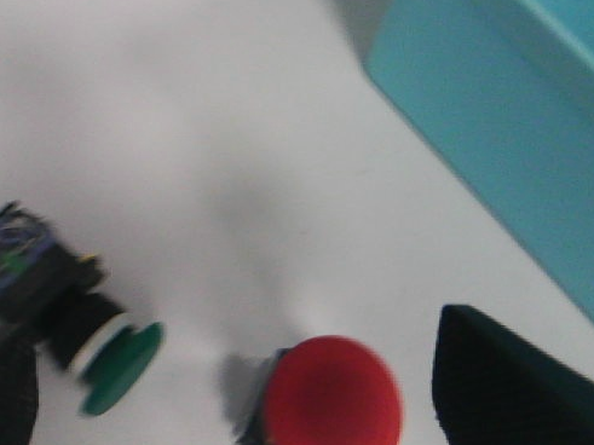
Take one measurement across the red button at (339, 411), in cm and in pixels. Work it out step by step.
Physical span ≈ 3.9 cm
Opposite edges: (263, 411), (401, 411)
Span in the image = 401 - 263 = 138 px
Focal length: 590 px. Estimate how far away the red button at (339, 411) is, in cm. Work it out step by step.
Depth = focal length · physical span / span in the image = 590 · 3.9 / 138 = 16.7 cm
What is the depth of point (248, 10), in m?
0.302
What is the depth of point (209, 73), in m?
0.286
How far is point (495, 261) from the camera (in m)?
0.268
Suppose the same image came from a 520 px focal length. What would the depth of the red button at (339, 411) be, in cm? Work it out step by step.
Depth = focal length · physical span / span in the image = 520 · 3.9 / 138 = 14.7 cm
